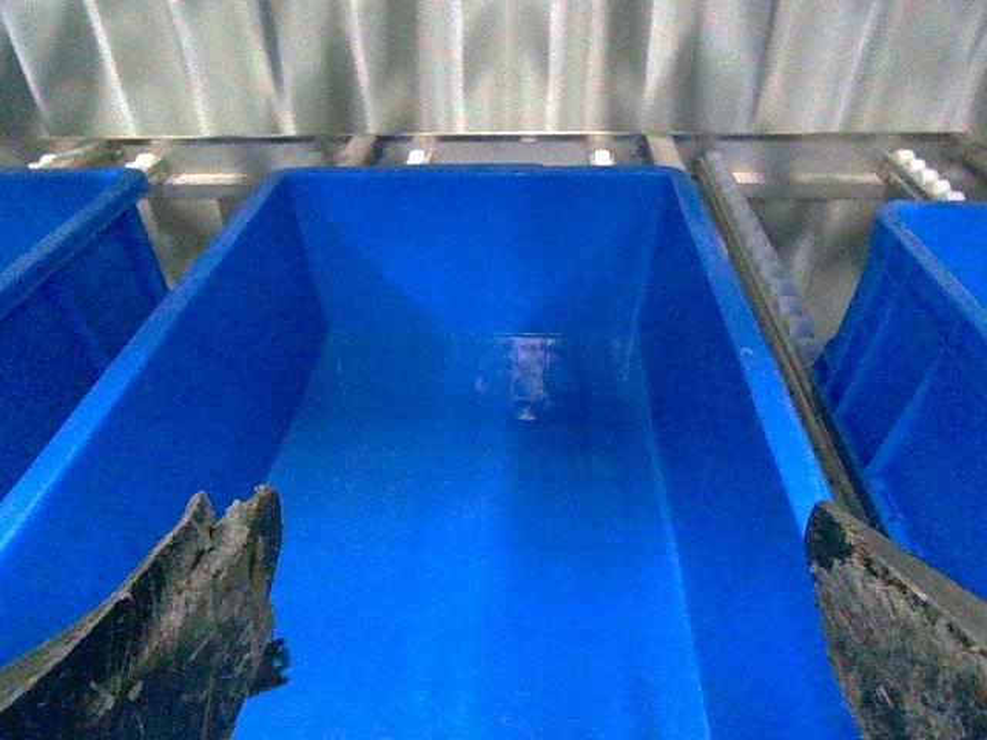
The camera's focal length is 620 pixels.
By how much, and which way, is the box near x=739, y=355 off to the side of the gripper?
[A] left 0.128 m
[B] right 0.128 m
-> B
What's the remaining forward stroke to the box near x=739, y=355?
[A] 0.226 m
[B] 0.436 m
[C] 0.842 m
[D] 1.626 m
-> A
